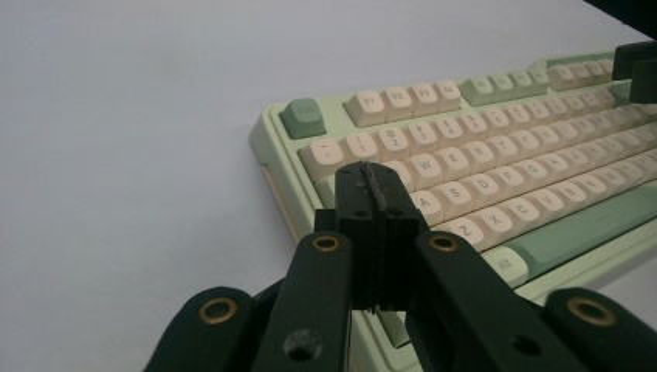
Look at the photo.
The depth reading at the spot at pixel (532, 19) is 421mm.
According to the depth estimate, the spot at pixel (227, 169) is 185mm from the camera.
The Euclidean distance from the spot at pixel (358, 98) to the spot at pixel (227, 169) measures 82mm.
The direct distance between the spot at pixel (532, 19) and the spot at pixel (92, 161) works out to 495mm.
